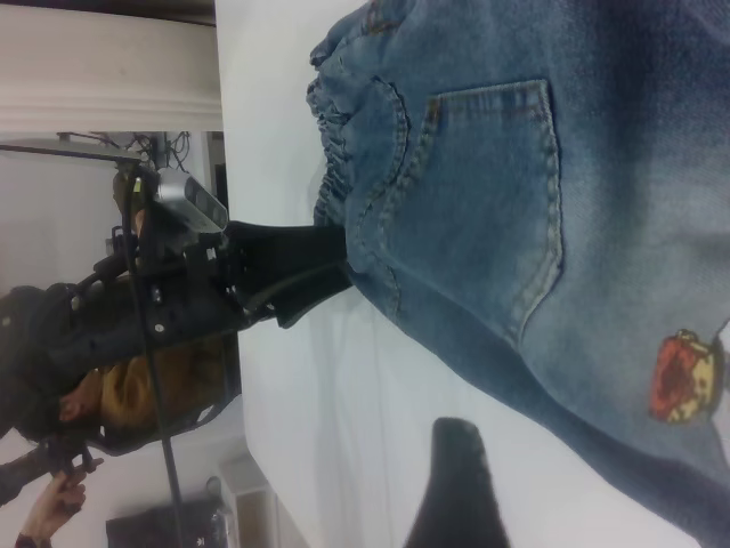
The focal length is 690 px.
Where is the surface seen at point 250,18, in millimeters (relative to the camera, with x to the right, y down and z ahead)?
(-104, -250, 670)

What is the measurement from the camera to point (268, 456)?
82.1cm

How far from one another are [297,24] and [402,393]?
30.7 centimetres

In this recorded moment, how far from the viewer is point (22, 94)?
29.46 inches

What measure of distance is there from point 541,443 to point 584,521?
1.48 inches

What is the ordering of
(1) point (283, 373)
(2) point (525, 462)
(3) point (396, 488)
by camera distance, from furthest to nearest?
(1) point (283, 373) > (3) point (396, 488) > (2) point (525, 462)

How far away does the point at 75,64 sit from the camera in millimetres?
766

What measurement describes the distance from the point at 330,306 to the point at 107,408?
121.7 centimetres

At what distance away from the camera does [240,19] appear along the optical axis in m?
0.703

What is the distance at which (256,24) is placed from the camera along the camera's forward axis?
65.7 cm

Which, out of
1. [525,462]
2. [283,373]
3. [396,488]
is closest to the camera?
[525,462]

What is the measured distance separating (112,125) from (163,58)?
0.320ft

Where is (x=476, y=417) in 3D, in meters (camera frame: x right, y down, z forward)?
(0.063, 0.074, 0.376)

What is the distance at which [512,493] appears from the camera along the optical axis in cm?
35.3

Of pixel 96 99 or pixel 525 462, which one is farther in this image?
pixel 96 99

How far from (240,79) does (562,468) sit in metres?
0.556

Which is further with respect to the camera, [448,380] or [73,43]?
[73,43]

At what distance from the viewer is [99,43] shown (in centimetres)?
77.4

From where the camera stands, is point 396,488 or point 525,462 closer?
point 525,462

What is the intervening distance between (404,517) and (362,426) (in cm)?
7.7

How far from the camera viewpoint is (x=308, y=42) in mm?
541

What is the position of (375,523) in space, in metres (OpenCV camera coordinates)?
(0.013, 0.185, 0.530)

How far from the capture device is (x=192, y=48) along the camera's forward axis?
32.31 inches
